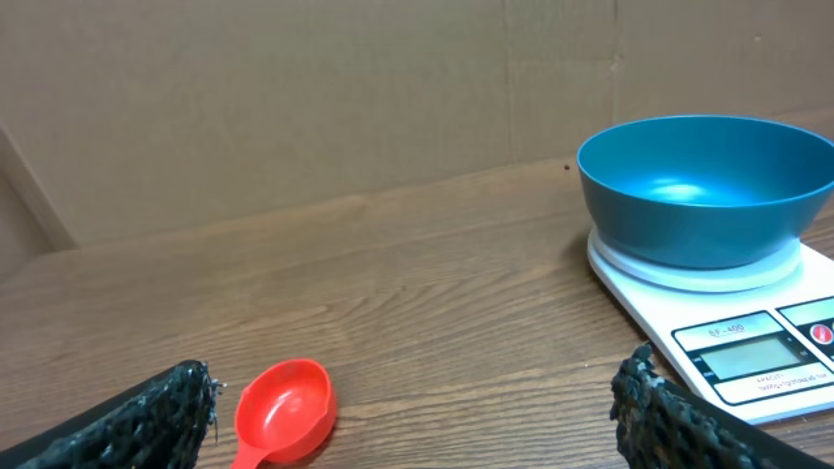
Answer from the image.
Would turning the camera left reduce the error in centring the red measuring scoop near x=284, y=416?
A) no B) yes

B)

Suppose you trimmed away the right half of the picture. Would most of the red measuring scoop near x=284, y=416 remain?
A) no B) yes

B)

